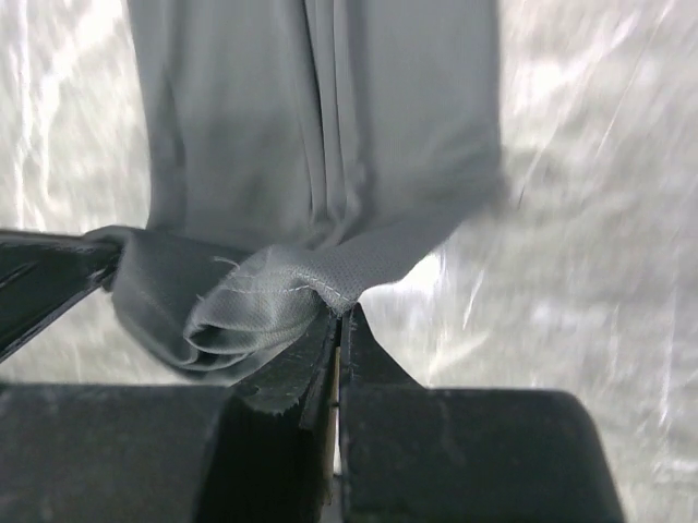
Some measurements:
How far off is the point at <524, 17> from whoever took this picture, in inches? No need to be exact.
Relative to the camera, the point at <524, 17> sits at a depth of 8 inches.
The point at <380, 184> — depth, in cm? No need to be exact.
The distance from the camera to the point at <380, 184> is 24 centimetres.
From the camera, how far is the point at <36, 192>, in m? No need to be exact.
The point at <36, 192> appears at a camera distance of 0.34 metres.
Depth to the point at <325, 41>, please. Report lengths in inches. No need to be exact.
The distance between the lens and the point at <325, 41> is 9 inches.
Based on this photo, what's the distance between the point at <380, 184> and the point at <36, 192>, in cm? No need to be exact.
Measured point to point, the point at <380, 184> and the point at <36, 192> are 29 centimetres apart.
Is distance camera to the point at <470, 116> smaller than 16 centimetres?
nope
